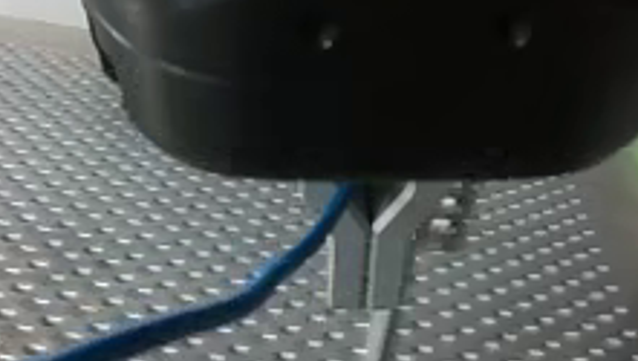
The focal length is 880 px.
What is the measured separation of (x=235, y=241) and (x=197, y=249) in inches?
0.88

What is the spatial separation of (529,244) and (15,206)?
277 millimetres

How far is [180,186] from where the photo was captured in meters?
0.49

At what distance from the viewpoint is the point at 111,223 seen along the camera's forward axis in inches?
17.48

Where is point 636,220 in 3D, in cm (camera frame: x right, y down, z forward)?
(19.2, 2.5, 53.6)

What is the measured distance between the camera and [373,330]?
27.0cm

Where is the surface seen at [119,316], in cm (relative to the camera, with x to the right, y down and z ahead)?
(-8.6, 5.9, 37.5)

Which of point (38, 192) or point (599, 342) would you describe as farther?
point (38, 192)

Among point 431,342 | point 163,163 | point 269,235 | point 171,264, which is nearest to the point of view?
point 431,342

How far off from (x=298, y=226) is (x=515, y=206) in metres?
0.14

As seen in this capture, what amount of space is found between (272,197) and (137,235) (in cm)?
8.9

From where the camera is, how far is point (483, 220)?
50.7 cm

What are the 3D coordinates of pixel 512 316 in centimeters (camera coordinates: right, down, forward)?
(9.3, 6.5, 41.9)

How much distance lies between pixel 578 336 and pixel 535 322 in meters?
0.02

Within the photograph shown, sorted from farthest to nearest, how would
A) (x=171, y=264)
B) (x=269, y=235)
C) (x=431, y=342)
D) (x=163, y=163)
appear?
(x=163, y=163), (x=269, y=235), (x=171, y=264), (x=431, y=342)

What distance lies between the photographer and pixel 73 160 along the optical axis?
0.50 metres

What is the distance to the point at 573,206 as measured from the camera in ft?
1.78

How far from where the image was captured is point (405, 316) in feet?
1.33

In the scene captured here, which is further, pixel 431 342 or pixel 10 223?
pixel 10 223

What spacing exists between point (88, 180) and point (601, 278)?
28.2cm

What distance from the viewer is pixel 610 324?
425mm

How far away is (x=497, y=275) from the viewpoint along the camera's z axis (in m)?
0.45
